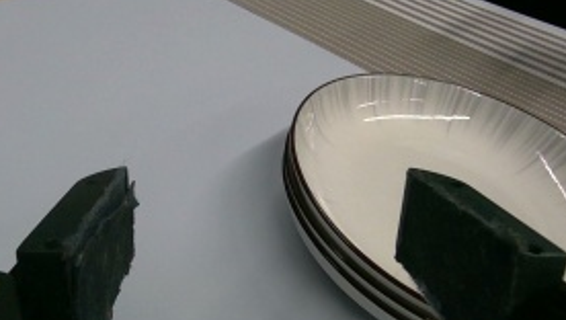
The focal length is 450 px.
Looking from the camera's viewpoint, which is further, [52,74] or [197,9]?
[197,9]

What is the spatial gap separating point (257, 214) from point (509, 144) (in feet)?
0.540

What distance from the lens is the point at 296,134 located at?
9.03 inches

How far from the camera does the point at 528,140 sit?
0.950ft

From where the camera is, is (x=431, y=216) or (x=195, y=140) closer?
(x=431, y=216)

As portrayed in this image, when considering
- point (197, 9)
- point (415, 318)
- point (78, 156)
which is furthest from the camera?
point (197, 9)

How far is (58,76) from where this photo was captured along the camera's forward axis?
29.7 centimetres

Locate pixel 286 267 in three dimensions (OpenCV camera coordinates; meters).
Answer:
(0.001, 0.054, 0.226)

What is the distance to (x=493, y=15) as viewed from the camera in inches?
22.65

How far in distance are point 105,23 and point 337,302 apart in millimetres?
295

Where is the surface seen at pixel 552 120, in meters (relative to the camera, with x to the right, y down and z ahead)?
(0.224, -0.033, 0.403)

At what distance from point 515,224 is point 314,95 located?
183 millimetres

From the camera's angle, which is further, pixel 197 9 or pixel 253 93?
pixel 197 9

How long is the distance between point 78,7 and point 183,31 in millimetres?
96

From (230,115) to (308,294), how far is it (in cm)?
14.1

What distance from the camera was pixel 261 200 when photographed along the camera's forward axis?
257 millimetres

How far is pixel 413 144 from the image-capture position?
0.978ft

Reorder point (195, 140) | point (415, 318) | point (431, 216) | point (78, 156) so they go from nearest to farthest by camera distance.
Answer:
point (431, 216), point (415, 318), point (78, 156), point (195, 140)

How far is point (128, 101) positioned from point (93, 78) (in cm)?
3.5

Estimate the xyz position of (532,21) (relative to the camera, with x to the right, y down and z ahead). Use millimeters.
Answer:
(300, -168, 585)

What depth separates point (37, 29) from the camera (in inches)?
13.16

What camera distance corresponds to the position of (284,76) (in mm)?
364

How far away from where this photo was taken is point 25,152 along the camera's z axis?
0.238 m
